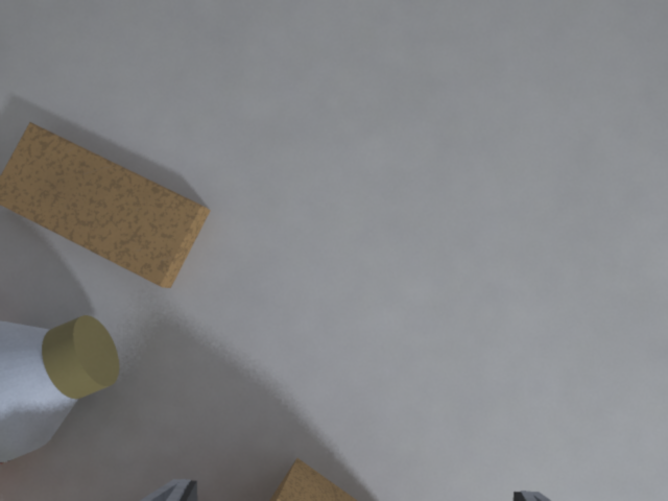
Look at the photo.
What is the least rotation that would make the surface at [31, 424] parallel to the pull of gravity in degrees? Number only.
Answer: 28
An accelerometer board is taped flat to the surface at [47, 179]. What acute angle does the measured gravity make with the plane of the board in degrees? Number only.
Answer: 90
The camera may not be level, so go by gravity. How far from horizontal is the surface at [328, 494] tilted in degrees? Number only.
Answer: 90
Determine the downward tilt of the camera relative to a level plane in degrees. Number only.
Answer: 83
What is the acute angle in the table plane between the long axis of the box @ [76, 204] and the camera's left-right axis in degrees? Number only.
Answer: 26
